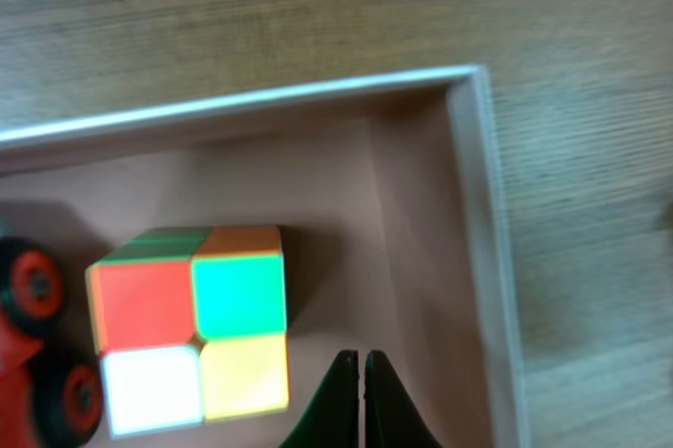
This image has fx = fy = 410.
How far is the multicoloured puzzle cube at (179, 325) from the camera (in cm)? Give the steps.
Real size ≈ 5.0 cm
Opposite edges: (96, 338), (284, 310)
Size in the image = √((284 − 96)² + (338 − 310)²) = 190 px
Depth = focal length × real size ÷ size in the image = 410 × 5.0 ÷ 190 = 10.8 cm
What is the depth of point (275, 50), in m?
0.158
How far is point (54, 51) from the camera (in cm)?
14.1
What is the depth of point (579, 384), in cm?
22.0
